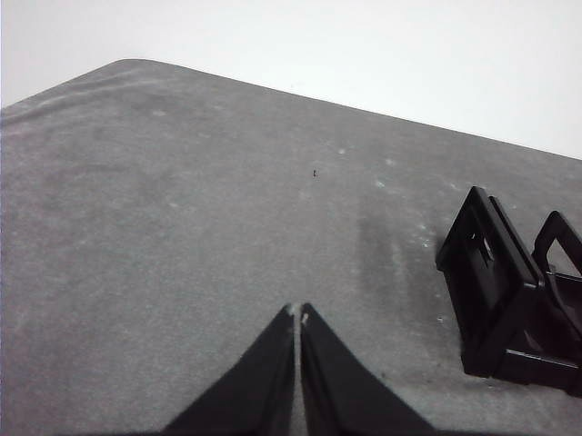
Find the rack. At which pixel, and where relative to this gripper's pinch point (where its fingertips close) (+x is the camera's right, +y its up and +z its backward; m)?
(514, 291), offset (0.122, -0.012, -0.113)

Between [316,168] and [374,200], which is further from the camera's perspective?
[316,168]

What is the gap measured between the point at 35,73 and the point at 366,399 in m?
0.87

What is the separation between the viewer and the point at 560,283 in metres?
0.35

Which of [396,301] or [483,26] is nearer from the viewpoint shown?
[396,301]

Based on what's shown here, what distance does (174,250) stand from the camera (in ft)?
1.03

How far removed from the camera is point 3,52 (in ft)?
2.39

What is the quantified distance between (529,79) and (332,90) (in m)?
0.30

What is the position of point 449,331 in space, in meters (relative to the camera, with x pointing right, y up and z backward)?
(0.109, -0.082, -0.298)

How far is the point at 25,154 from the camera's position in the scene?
15.19 inches

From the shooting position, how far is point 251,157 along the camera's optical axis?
0.47m

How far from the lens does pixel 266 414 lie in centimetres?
7.6

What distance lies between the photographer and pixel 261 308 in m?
0.28

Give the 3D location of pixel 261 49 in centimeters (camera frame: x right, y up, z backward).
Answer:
(-5.9, 27.5, -67.2)

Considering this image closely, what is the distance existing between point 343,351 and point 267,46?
25.82 inches

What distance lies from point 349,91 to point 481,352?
51.9 cm

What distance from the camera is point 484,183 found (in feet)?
1.78

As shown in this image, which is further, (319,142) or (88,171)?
(319,142)
